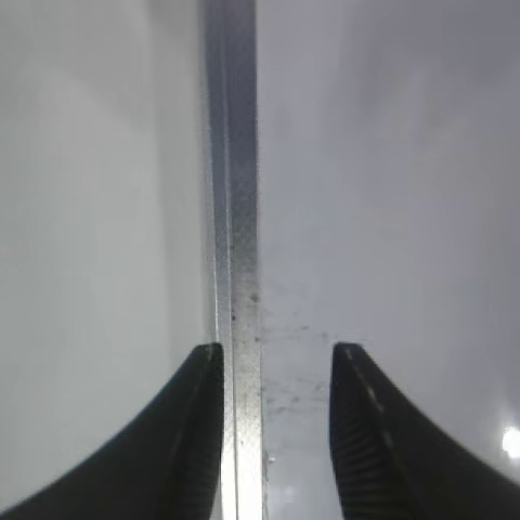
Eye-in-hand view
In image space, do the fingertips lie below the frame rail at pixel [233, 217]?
yes

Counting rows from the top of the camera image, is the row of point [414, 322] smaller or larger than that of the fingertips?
smaller

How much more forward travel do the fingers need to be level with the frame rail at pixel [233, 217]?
approx. 8.1 cm

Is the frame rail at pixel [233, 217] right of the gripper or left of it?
left

